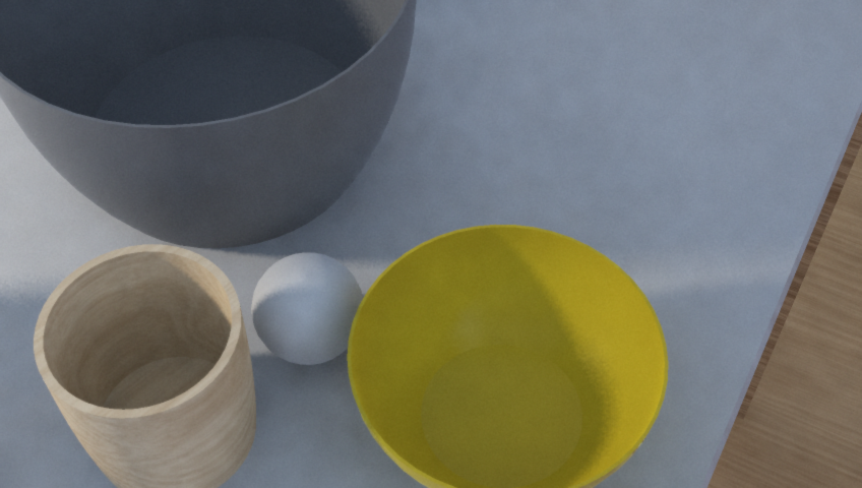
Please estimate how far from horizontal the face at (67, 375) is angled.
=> 88 degrees
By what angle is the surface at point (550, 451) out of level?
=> 0 degrees
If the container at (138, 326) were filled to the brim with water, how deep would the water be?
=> 6 cm
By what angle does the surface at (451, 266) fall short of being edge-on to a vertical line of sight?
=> 23 degrees
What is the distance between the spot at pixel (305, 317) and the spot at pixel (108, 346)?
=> 7 cm
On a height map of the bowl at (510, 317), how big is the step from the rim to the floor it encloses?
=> 4 cm
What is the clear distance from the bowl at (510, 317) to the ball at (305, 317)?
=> 1 cm
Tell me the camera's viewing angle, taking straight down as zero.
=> 37 degrees
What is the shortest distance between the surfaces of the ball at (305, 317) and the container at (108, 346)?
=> 1 cm
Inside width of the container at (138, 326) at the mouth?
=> 6 cm
